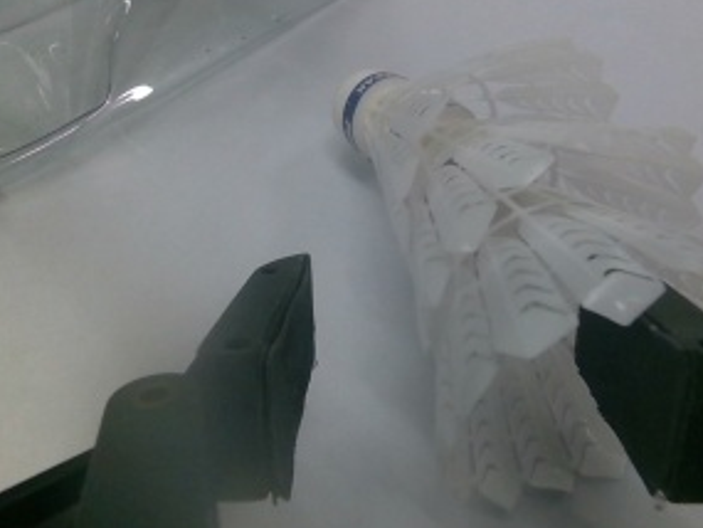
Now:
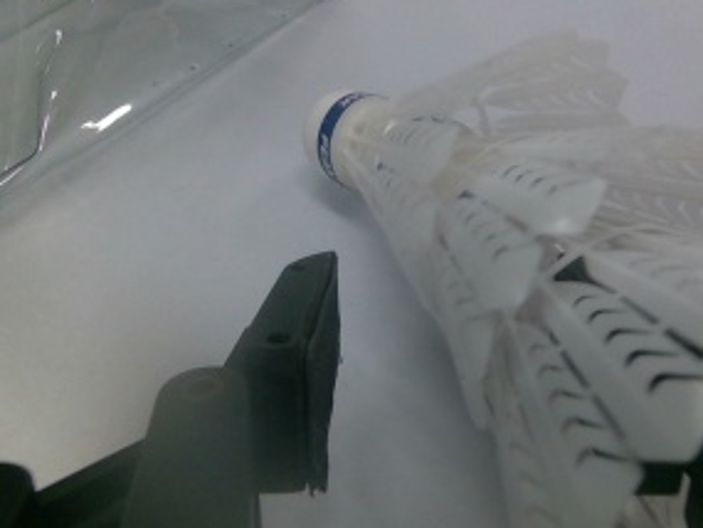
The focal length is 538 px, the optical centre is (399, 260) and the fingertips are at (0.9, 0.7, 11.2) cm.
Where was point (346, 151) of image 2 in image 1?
[366, 121]
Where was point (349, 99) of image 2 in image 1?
[374, 78]
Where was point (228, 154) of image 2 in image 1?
[269, 117]
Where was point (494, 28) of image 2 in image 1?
[516, 21]
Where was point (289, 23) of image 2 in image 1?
[333, 3]
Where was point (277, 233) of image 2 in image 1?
[300, 192]
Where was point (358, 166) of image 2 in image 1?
[373, 133]
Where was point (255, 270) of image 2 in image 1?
[276, 226]
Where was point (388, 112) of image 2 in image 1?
[404, 91]
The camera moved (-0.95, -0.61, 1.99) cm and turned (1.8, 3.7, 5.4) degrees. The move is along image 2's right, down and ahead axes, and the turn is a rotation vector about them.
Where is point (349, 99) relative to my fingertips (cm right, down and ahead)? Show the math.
Match in image 1: (374, 78)
Lens distortion: small
With the camera's turn undone = (374, 78) rotated by (-1.8, -3.7, -5.4) degrees = (323, 100)
Disparity in x = 323 − 349 = -26 px
Pixels from centre = 323 − 399 = -76 px
Depth = (focal length × move right − pixels from centre × move ahead) / disparity = (538 × (-0.95) − (-76) × 1.99) / (-26) = (-511.1 − (-151.24)) / (-26) = -359.86 / (-26) = 13.8 cm
Right of the camera = (x − centre x) × depth / focal length = (349 − 399) × 13.8 / 538 = -1.3 cm
Down from the camera = (y − centre y) × depth / focal length = (99 − 260) × 13.8 / 538 = -4.1 cm
From the fingertips = (right, down, depth) − fingertips = (-1.3, -4.1, 13.8) − (0.9, 0.7, 11.2) = (-2.2, -4.8, 2.6) cm
Would the fingertips close on that exact spot? no
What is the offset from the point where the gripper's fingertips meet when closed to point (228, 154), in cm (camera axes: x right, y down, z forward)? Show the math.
Match in image 1: (269, 117)
Lens distortion: small, but the shift is too small to rely on once the turn is undone
Estimated depth ≈ 17.2 cm
Right of the camera = (x − centre x) × depth / focal length = (228 − 399) × 17.2 / 538 = -5.5 cm
Down from the camera = (y − centre y) × depth / focal length = (154 − 260) × 17.2 / 538 = -3.4 cm
From the fingertips = (right, down, depth) − fingertips = (-5.5, -3.4, 17.2) − (0.9, 0.7, 11.2) = (-6.4, -4.1, 6.0) cm
Would the fingertips close on that exact spot? no
